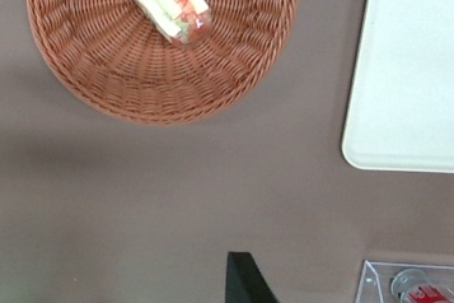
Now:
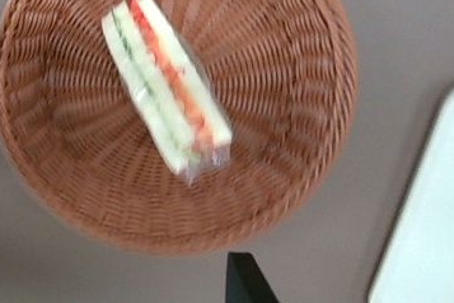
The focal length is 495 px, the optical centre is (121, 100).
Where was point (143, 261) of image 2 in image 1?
[161, 143]
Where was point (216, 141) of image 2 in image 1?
[198, 11]
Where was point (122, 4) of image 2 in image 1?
out of view
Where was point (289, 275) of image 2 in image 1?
[277, 137]
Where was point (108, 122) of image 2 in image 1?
[119, 32]
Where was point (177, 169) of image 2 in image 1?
[173, 37]
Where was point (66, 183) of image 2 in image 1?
[94, 83]
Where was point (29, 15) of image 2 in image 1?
out of view
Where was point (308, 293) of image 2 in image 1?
[294, 150]
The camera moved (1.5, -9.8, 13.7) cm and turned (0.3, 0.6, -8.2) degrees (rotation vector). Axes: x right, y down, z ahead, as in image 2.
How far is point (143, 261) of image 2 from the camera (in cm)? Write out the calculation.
Same point in image 1: (161, 143)
Lens distortion: small
Without the rotation = (161, 143) rotated by (-0.3, -0.6, 8.2) degrees = (149, 150)
Disparity in y = 150 − 261 = -111 px
Pixels from centre = 150 − 100 = 50 px
Depth = (focal length × move down − pixels from centre × move ahead) / disparity = (495 × (-9.8) − 50 × 13.7) / (-111) = (-4851 − 685) / (-111) = -5536 / (-111) = 49.9 cm
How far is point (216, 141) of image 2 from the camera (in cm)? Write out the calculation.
Same point in image 1: (198, 11)
Lens distortion: small
Without the rotation = (198, 11) rotated by (-0.3, -0.6, 8.2) degrees = (204, 25)
Disparity in y = 25 − 141 = -116 px
Pixels from centre = 25 − 100 = -75 px
Depth = (focal length × move down − pixels from centre × move ahead) / disparity = (495 × (-9.8) − (-75) × 13.7) / (-116) = (-4851 − (-1027.5)) / (-116) = -3823.5 / (-116) = 33.0 cm
